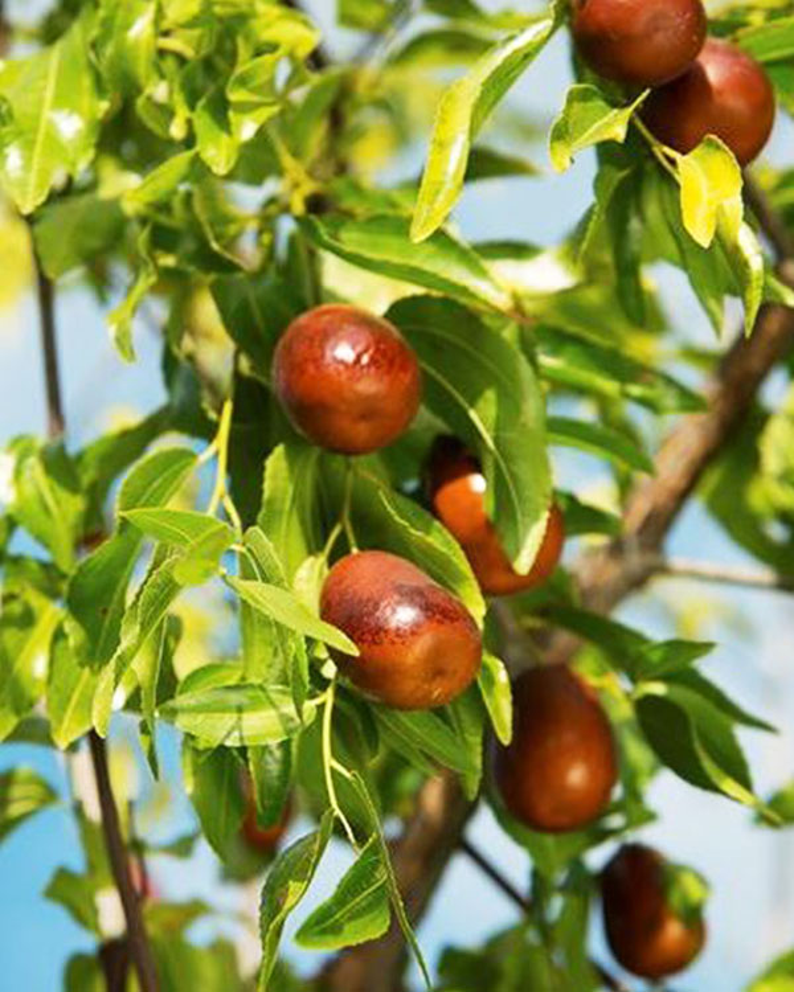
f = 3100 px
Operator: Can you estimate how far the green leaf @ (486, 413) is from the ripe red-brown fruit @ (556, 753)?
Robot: 7.7 centimeters
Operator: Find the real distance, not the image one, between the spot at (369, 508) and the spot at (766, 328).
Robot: 26.3 centimeters
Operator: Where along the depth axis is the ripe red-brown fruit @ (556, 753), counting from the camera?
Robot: 63.6 centimeters
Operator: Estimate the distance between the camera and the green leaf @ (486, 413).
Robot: 60.5 centimeters
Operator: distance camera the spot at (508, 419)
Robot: 60.2 centimeters
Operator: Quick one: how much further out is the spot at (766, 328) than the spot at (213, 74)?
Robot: 18.5 centimeters
